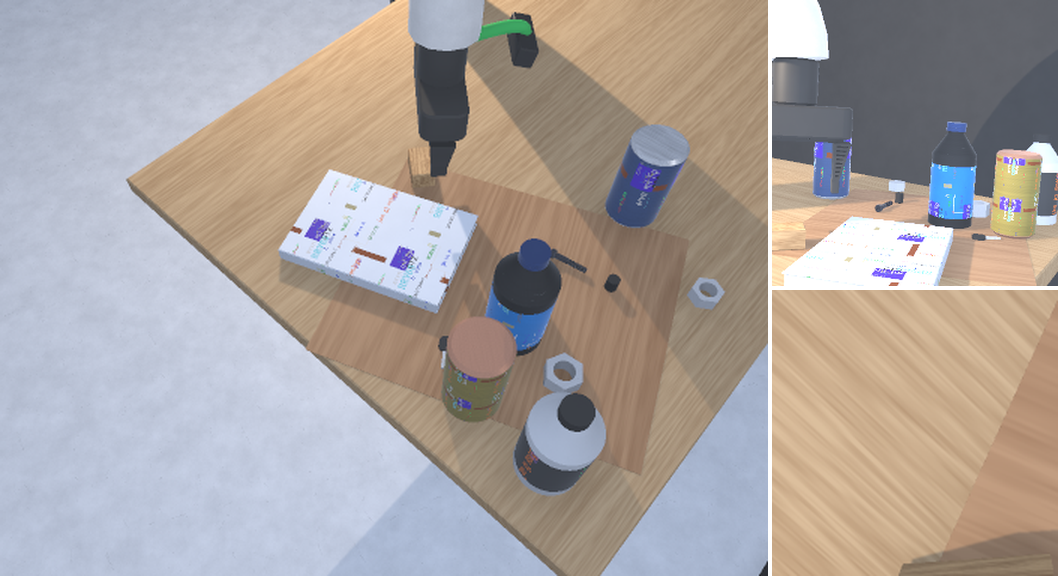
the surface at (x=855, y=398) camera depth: 8 in
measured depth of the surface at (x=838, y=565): 9 in
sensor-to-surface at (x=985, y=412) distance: 8 in
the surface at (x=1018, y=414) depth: 8 in
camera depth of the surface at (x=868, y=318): 8 in
